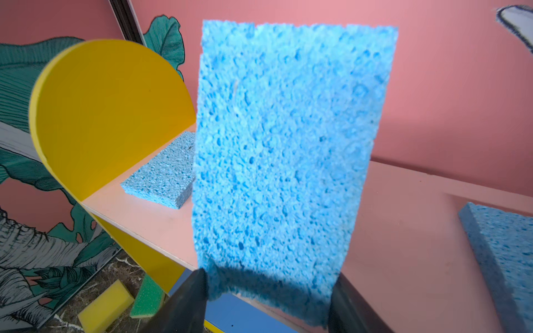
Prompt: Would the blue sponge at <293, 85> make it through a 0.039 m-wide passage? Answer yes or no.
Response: no

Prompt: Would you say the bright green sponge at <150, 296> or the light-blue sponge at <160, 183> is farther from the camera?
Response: Looks like the bright green sponge.

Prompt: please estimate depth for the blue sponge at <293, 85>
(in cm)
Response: The depth is 6.6 cm.

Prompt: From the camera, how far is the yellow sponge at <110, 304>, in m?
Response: The camera is 0.476 m from the yellow sponge at <110, 304>.

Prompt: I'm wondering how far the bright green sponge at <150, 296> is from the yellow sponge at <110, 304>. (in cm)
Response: 9.6 cm

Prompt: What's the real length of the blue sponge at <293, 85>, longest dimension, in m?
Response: That's around 0.107 m.

